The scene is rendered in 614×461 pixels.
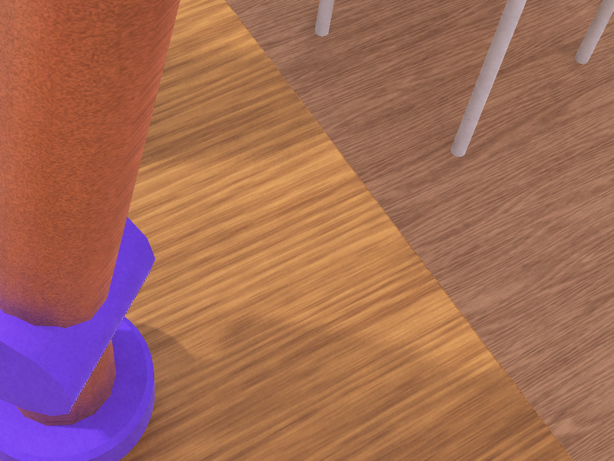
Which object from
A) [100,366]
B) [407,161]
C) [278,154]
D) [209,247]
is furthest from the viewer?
[407,161]

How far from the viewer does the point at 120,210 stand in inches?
16.08

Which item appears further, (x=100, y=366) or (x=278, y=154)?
(x=278, y=154)

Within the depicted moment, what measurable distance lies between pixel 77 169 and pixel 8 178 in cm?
2.9

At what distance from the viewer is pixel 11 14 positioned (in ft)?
0.939

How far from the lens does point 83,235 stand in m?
0.400

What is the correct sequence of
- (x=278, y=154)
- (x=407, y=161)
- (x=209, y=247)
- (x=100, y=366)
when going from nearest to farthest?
(x=100, y=366) → (x=209, y=247) → (x=278, y=154) → (x=407, y=161)

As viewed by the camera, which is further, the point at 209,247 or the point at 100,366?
the point at 209,247

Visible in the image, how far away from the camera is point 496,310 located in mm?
1718

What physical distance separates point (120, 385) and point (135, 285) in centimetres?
10.5

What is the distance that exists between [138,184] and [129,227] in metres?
0.215

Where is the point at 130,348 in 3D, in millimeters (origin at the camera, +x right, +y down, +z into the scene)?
(-109, 73, 619)

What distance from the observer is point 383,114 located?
1.923m

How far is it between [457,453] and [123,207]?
1.071ft

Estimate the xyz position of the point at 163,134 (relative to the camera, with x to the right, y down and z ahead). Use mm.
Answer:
(-108, -72, 752)

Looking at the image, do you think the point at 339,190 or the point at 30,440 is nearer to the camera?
the point at 30,440

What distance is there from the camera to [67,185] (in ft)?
1.188

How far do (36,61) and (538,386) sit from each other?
4.787 feet

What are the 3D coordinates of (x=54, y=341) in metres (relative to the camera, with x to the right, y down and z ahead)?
(-0.120, 0.053, 0.476)

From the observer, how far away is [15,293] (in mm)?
447

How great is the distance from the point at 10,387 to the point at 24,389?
11 mm

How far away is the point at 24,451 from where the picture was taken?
57.8cm

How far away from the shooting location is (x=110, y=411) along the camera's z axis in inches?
23.46
